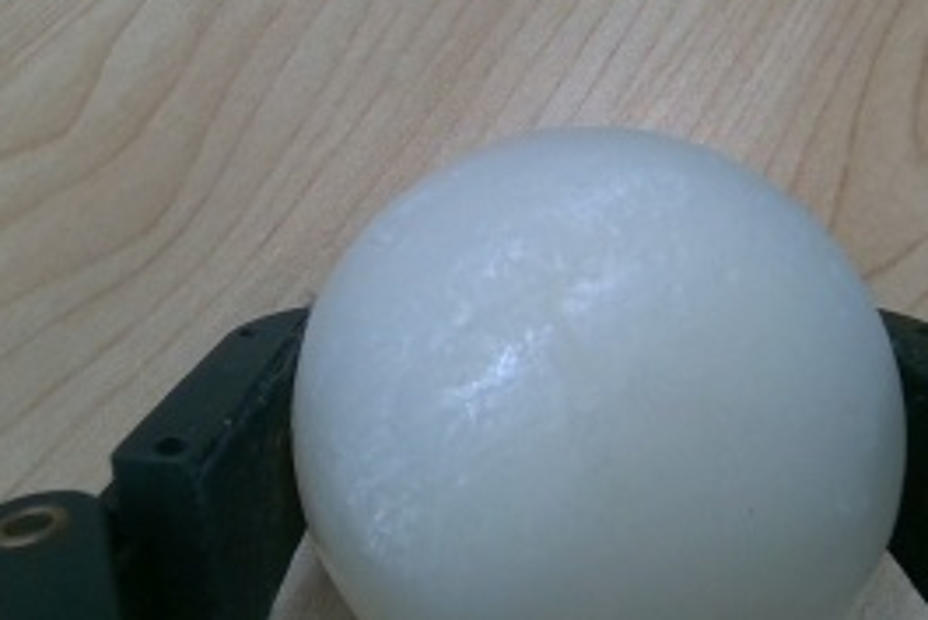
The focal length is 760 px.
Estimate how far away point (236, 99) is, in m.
0.13
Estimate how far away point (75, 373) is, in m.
0.11
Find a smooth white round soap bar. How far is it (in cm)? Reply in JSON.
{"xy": [600, 401], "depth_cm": 6.6}
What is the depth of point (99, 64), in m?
0.13
